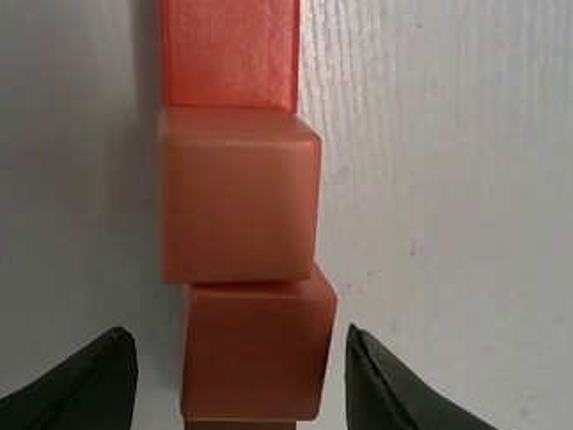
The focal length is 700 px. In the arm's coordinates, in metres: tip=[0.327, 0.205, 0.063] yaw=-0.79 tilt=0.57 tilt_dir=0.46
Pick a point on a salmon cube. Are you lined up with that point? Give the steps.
Salmon cube: pixel (238, 194)
Spot straight below the gripper: (239, 343)
Offset right in the image ≈ -0.001 m
Offset up in the image ≈ 0.035 m
Image right, in the arm's axes = (cos(yaw), sin(yaw)) = (cos(-0.79), sin(-0.79)) = (0.704, -0.710)
Image up, in the arm's axes = (-sin(yaw), cos(yaw)) = (0.710, 0.704)
Move = offset right × image right + offset up × image up = -0.001 × (0.704, -0.710) + 0.035 × (0.710, 0.704) = (0.024, 0.025) m
New position = tip + move = (0.327, 0.205) + (0.024, 0.025) = (0.351, 0.230) m
Length of the move = √(0.024² + 0.025²) = 0.035 m
Lined up (within 0.02 m)? 0.035 ≥ 0.02, so no
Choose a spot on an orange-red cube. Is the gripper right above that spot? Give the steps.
Orange-red cube: pixel (258, 345)
Spot straight below the gripper: (239, 343)
Offset right in the image ≈ 0.003 m
Offset up in the image ≈ 0.004 m
Image right, in the arm's axes = (cos(yaw), sin(yaw)) = (cos(-0.79), sin(-0.79)) = (0.704, -0.710)
Image up, in the arm's axes = (-sin(yaw), cos(yaw)) = (0.710, 0.704)
Move = offset right × image right + offset up × image up = 0.003 × (0.704, -0.710) + 0.004 × (0.710, 0.704) = (0.005, 0.001) m
New position = tip + move = (0.327, 0.205) + (0.005, 0.001) = (0.332, 0.206) m
Length of the move = √(0.005² + 0.001²) = 0.005 m
Lined up (within 0.02 m)? 0.005 < 0.02, so yes
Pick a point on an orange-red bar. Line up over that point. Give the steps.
Orange-red bar: pixel (229, 7)
Spot straight below the gripper: (239, 343)
Offset right in the image ≈ 0.003 m
Offset up in the image ≈ 0.068 m
Image right, in the arm's axes = (cos(yaw), sin(yaw)) = (cos(-0.79), sin(-0.79)) = (0.704, -0.710)
Image up, in the arm's axes = (-sin(yaw), cos(yaw)) = (0.710, 0.704)
Move = offset right × image right + offset up × image up = 0.003 × (0.704, -0.710) + 0.068 × (0.710, 0.704) = (0.050, 0.046) m
New position = tip + move = (0.327, 0.205) + (0.050, 0.046) = (0.377, 0.251) m
Length of the move = √(0.050² + 0.046²) = 0.068 m
Lined up before moving (within 0.02 m)? 0.068 ≥ 0.02, so no
